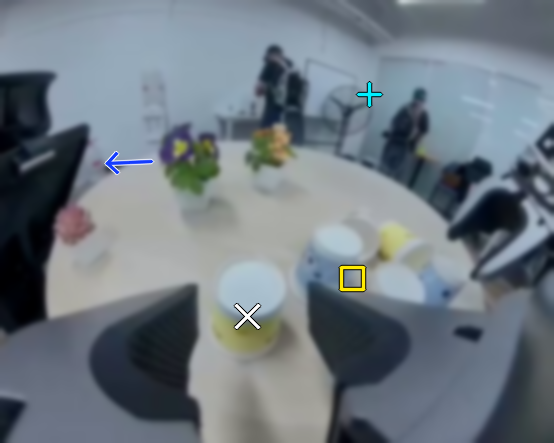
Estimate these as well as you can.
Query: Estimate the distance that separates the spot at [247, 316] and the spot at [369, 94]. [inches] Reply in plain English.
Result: The distance separating the spot at [247, 316] and the spot at [369, 94] is roughly 183.2 in.
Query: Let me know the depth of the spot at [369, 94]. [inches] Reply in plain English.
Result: The distance between the lens and the spot at [369, 94] is 125.7 in.
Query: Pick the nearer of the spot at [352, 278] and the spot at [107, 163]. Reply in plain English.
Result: Between the spot at [107, 163] and the spot at [352, 278], the nearer to the camera turns out to be the spot at [352, 278].
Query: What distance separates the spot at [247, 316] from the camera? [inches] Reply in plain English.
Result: Relative to the camera, the spot at [247, 316] sits at a depth of 4.4 in.
